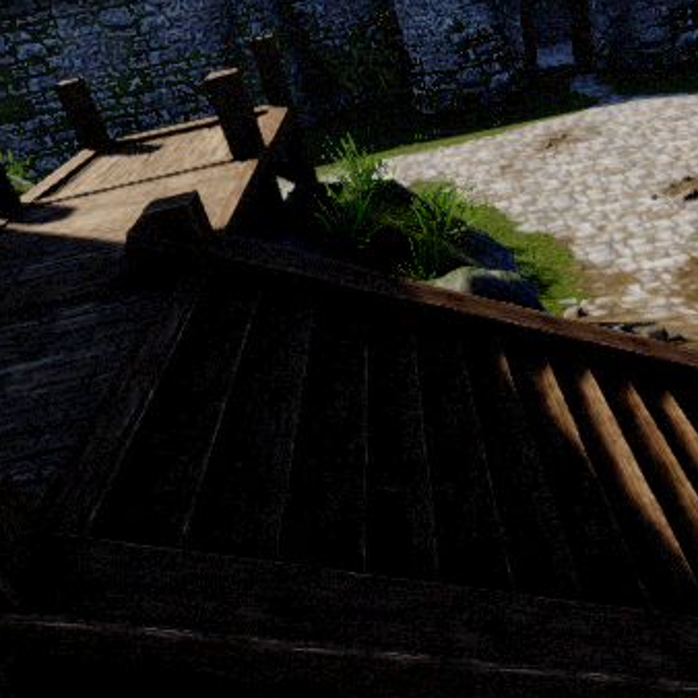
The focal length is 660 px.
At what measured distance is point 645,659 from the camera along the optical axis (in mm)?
3032

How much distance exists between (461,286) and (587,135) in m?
13.4

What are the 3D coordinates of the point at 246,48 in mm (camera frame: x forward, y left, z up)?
(25679, 3964, 11948)

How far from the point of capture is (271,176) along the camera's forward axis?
8041mm

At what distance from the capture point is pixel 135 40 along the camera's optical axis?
26.9 meters

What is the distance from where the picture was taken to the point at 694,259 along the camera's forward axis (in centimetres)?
1066

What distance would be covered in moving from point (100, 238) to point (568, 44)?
2991 cm

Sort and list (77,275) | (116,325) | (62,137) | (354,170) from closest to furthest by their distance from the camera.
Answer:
(116,325), (77,275), (354,170), (62,137)

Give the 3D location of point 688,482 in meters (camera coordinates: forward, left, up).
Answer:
(4.45, -2.37, -0.92)

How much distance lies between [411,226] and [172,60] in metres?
23.6

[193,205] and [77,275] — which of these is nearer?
[193,205]

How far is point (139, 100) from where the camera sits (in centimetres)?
2823

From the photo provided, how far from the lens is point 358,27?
2607 centimetres

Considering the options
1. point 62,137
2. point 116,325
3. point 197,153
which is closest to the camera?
point 116,325

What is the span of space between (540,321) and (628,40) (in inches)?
890

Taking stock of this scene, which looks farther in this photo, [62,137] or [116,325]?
[62,137]

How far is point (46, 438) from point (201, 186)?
4.05 meters

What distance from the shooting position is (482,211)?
14716mm

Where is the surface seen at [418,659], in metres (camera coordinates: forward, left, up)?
(2.83, -0.30, -1.22)

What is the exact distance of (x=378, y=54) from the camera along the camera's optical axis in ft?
86.8

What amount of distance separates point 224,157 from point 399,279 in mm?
3516

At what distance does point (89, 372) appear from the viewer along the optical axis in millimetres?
4415
